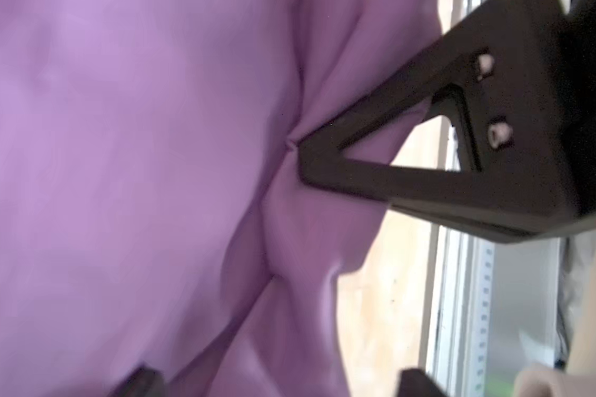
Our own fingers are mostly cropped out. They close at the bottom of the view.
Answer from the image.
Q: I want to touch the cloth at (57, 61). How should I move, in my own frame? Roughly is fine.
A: left by 5cm, up by 8cm, forward by 2cm
